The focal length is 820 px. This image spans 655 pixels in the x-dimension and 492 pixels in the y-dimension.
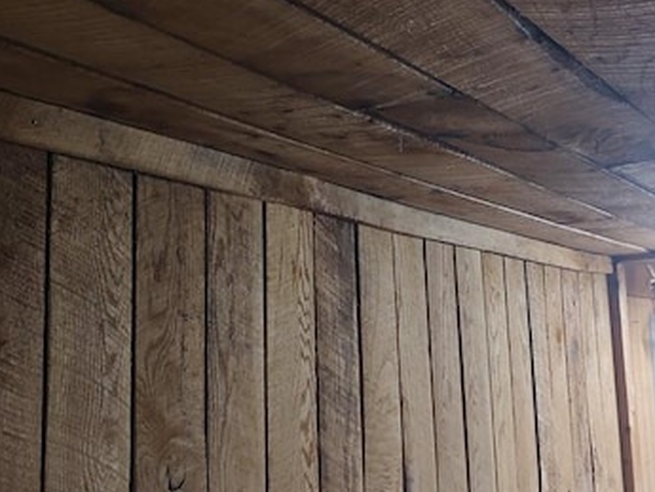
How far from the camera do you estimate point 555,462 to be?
2524 millimetres

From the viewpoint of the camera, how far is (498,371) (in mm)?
2295

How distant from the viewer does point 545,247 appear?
260 centimetres

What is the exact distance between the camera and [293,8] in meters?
0.78

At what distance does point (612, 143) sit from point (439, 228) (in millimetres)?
729

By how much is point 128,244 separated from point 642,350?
2462 mm

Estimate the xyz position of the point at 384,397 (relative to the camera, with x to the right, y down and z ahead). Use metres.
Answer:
(0.12, 0.34, 1.84)

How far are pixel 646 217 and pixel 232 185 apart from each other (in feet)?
4.04

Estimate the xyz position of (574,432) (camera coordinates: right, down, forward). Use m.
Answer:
(0.78, 0.59, 2.67)

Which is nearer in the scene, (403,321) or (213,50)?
(213,50)

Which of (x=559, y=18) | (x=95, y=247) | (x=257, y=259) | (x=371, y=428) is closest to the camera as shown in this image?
(x=559, y=18)

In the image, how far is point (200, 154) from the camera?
4.44 feet

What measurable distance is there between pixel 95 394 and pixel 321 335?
0.58 meters

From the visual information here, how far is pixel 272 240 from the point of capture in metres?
1.54

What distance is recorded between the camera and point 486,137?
51.2 inches

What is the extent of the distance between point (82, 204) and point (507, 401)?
1497mm

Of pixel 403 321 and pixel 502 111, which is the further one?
pixel 403 321

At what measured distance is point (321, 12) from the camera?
31.3 inches

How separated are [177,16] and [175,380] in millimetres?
691

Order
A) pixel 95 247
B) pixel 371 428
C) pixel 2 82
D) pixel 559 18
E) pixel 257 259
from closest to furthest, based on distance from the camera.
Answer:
pixel 559 18 < pixel 2 82 < pixel 95 247 < pixel 257 259 < pixel 371 428

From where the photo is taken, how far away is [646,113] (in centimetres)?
119

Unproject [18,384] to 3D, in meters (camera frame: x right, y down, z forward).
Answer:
(-0.41, 0.18, 1.08)
